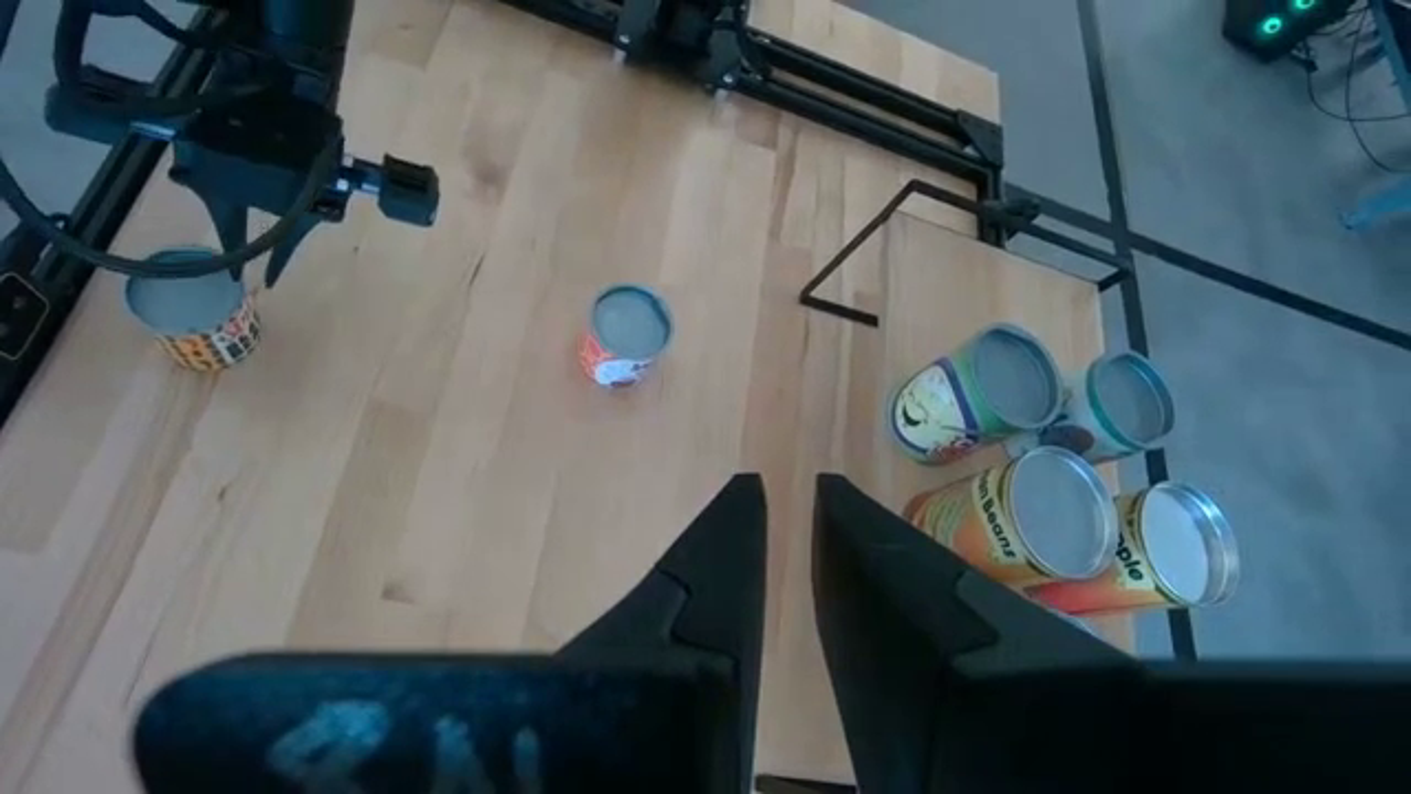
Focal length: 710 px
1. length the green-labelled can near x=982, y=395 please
about 10.3cm
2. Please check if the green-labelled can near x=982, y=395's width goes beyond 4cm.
yes
